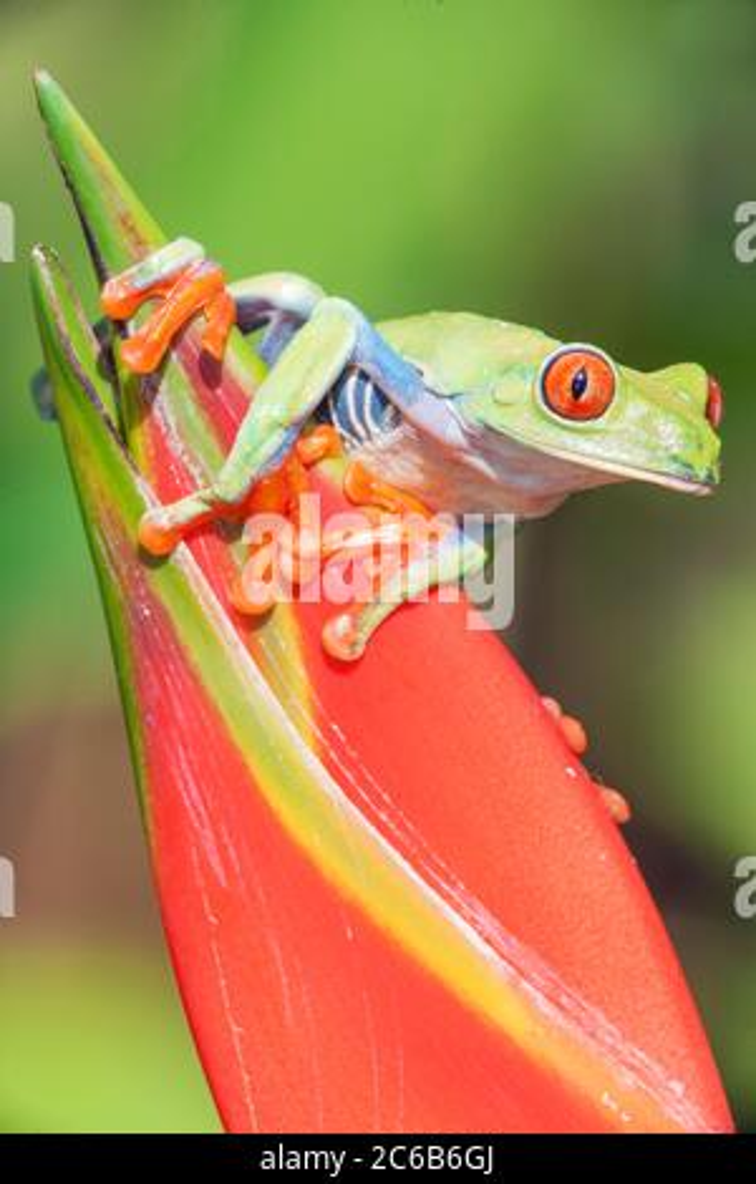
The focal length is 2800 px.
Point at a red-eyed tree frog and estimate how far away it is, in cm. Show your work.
Pixel: (417, 411)
Edge pixels: (124, 361), (714, 462)
Span in the image = √((714 − 124)² + (462 − 361)²) = 599 px
True span ≈ 5.9 cm
Distance = focal length × true span ÷ span in the image = 2800 × 5.9 ÷ 599 = 27.6 cm
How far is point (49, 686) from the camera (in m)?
0.378
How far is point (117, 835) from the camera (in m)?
0.375
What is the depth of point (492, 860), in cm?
25.4
